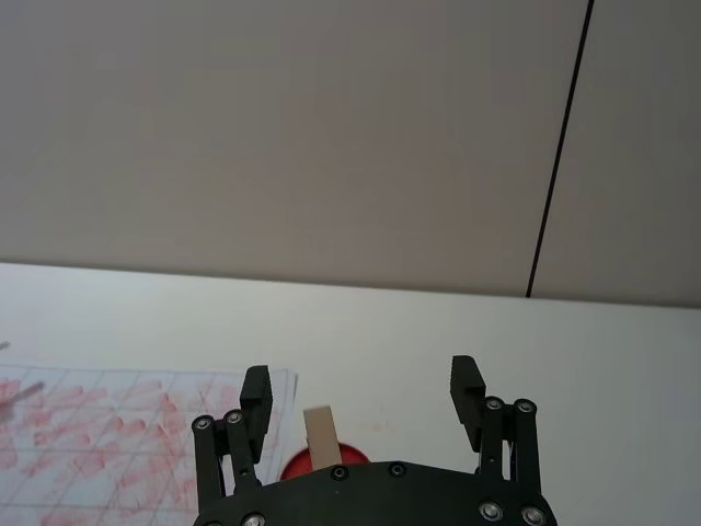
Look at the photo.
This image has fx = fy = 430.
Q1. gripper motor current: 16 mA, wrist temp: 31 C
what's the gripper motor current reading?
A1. 16 mA

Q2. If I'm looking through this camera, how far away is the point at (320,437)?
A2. 0.25 m.

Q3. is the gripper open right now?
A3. Yes, its two fingers are spread apart.

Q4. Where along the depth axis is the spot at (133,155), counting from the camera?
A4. 0.44 m.

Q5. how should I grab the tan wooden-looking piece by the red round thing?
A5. Pinch it gently by its sides.

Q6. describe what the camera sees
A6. A black two-finger gripper is over a white surface with a red round object, a light wooden-looking block and a sheet of paper covered in red marks, with a plain pale wall behind.

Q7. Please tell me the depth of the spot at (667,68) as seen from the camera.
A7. 0.33 m.

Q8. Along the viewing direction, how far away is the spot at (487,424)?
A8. 0.15 m.

